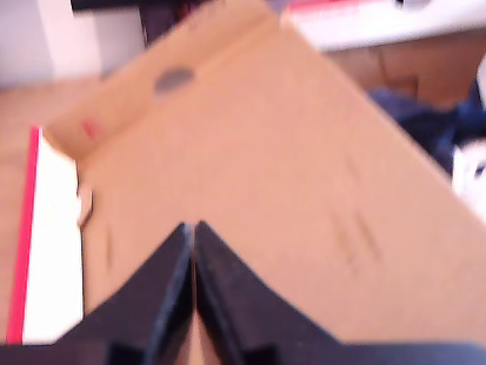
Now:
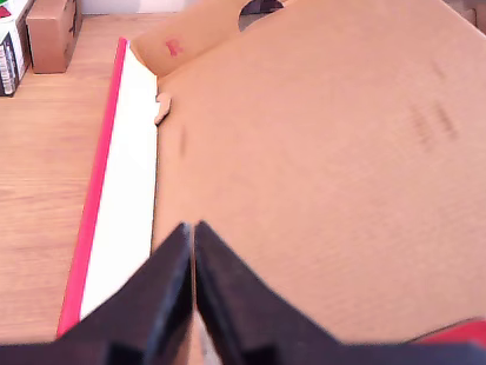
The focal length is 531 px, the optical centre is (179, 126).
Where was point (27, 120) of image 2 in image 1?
out of view
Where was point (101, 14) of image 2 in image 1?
[14, 86]
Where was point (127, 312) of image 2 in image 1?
on the gripper
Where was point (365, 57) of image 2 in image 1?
[281, 149]
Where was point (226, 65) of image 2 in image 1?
[146, 149]
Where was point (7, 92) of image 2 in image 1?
out of view
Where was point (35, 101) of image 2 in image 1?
out of view
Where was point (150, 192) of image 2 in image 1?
[77, 321]
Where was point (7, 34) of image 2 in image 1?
out of view
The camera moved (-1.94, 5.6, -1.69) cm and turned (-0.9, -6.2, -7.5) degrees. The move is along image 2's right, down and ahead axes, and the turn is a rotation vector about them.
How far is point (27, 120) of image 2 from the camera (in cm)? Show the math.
Match in image 1: out of view, so can't triangulate
Depth by eye ≈ 41.4 cm
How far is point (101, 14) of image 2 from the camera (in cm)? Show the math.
Match in image 1: (14, 86)
Lens distortion: small
With the camera's turn undone = (14, 86) rotated by (0.9, 6.2, 7.5) degrees = (82, 62)
Disparity in y = 62 − 14 = 48 px
Pixels from centre = 62 − 126 = -64 px
Depth = (focal length × move down − pixels from centre × move ahead) ÷ disparity = (531 × 5.6 − (-64) × (-1.69)) ÷ 48 = (2973.6 − 108.16) ÷ 48 = 2865.44 ÷ 48 = 59.7 cm
